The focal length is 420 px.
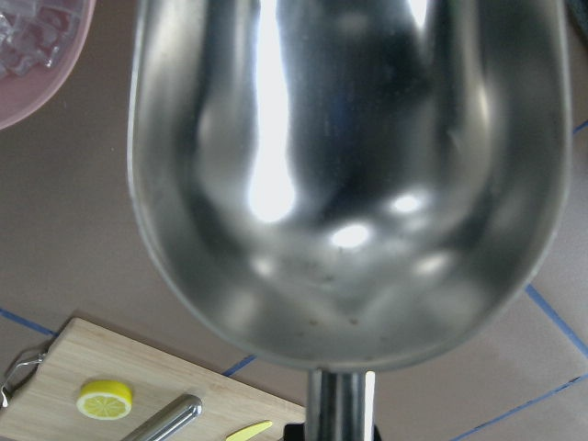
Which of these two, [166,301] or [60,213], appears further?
[166,301]

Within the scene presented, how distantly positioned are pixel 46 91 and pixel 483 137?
0.680 feet

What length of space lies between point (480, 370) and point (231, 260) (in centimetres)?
56.4

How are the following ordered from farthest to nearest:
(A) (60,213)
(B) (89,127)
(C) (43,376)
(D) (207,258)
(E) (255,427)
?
1. (E) (255,427)
2. (C) (43,376)
3. (A) (60,213)
4. (B) (89,127)
5. (D) (207,258)

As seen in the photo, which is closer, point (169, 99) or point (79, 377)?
point (169, 99)

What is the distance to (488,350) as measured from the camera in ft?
1.80

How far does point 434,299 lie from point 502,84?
0.07m

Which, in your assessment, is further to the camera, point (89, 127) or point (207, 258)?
point (89, 127)

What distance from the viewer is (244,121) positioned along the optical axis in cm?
12.8

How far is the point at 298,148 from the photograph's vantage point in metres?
0.13

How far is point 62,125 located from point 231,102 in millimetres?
250

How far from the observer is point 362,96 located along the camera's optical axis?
0.427 feet

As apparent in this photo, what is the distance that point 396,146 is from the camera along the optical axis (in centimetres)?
12.9

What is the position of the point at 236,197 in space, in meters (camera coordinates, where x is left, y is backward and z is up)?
(0.017, -0.123, 0.006)

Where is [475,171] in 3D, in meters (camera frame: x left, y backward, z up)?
(-0.055, -0.130, 0.015)

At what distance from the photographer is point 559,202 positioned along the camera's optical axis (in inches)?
5.34

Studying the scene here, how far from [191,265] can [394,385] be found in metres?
0.53

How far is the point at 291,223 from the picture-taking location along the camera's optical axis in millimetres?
121

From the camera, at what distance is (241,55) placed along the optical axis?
13.1cm

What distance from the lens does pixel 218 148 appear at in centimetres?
12.6

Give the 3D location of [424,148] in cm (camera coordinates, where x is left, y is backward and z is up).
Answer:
(-3.9, -13.0, 2.2)

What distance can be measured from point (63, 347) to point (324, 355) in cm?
43.5

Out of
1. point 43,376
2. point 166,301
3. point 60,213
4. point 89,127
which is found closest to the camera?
point 89,127
